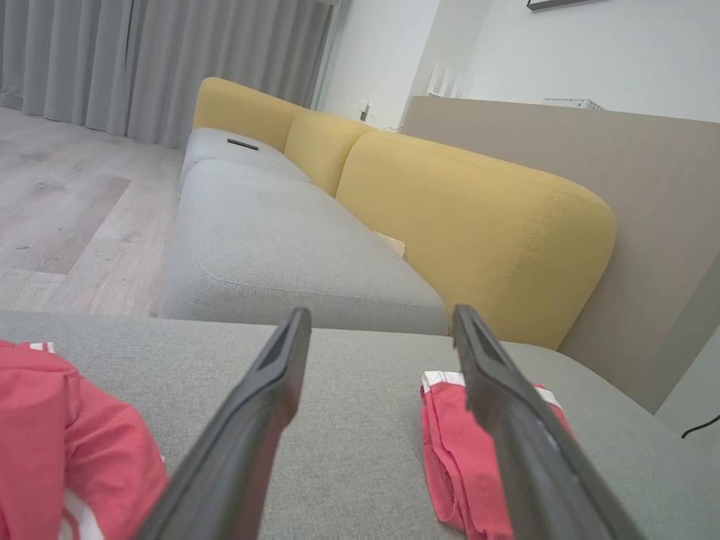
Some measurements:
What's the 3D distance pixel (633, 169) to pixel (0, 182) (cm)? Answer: about 221.0 centimetres
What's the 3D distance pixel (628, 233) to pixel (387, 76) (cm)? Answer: about 171.5 centimetres
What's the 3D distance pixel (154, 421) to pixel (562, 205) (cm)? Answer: about 77.6 centimetres
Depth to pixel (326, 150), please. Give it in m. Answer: about 1.859 metres
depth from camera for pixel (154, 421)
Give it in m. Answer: about 0.261 metres
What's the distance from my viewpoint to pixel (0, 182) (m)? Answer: about 1.496 metres
